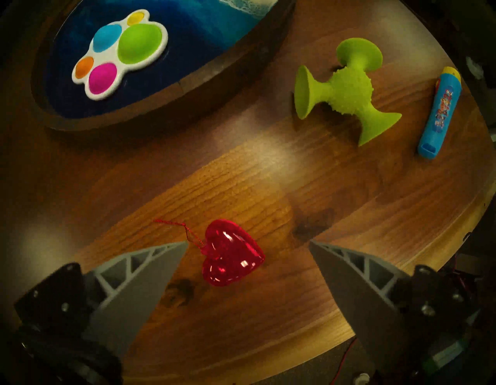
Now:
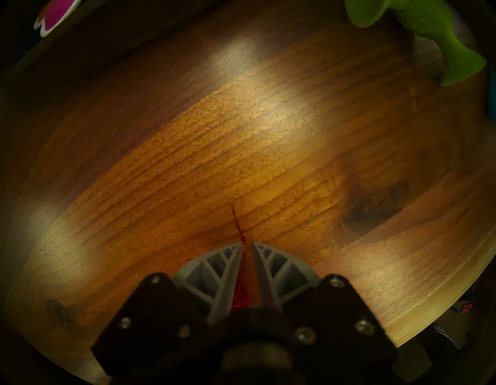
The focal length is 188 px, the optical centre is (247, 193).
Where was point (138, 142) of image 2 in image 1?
[171, 185]
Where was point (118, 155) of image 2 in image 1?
[157, 192]
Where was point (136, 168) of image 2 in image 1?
[168, 200]
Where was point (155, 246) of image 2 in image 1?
hidden
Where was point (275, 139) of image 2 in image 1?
[250, 185]
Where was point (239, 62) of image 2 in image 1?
[230, 142]
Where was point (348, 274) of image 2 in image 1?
[297, 269]
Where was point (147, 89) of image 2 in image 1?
[177, 154]
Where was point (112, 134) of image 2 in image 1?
[154, 179]
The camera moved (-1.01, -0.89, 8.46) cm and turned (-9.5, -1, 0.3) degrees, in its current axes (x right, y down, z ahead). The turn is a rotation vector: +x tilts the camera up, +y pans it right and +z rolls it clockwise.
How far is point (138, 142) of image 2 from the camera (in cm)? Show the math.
Same point in image 1: (171, 185)
Lens distortion: too large to triangulate
Depth ≈ 11.4 cm
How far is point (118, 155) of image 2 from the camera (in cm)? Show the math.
Same point in image 1: (157, 192)
Lens distortion: too large to triangulate
Depth ≈ 11.6 cm
